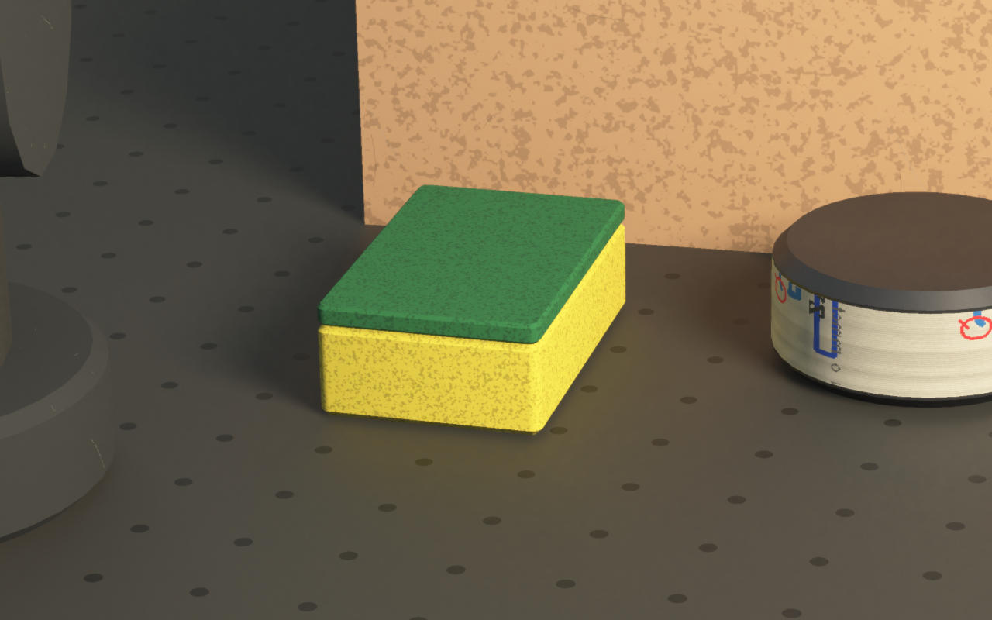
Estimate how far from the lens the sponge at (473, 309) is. 94.8 centimeters
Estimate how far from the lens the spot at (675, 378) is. 98.5 centimeters
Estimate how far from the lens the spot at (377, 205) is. 109.9 centimeters
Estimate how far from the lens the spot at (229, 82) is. 123.4 centimeters
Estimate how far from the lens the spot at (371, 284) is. 96.7 centimeters
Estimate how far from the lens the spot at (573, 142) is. 107.3 centimeters
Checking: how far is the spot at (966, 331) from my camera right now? 94.9 centimeters
